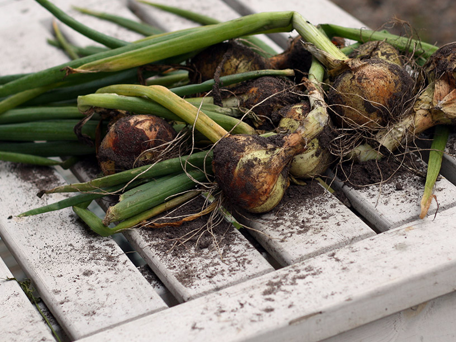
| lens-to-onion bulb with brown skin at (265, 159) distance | 29.9 inches |
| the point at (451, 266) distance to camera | 28.9 inches |
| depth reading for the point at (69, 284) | 29.8 inches |
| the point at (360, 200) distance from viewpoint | 32.1 inches |
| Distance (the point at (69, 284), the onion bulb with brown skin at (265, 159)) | 6.7 inches |
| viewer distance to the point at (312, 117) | 30.7 inches |
